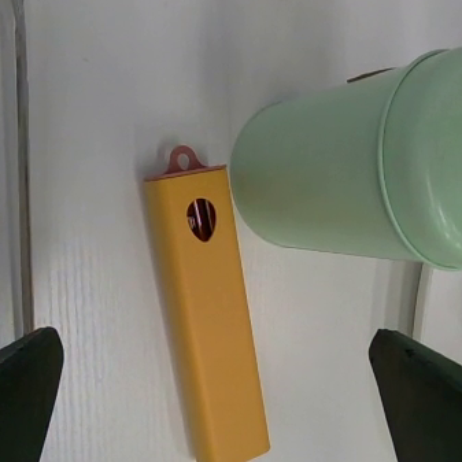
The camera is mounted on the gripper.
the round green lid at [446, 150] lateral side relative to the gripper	right
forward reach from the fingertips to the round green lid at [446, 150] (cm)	11.3
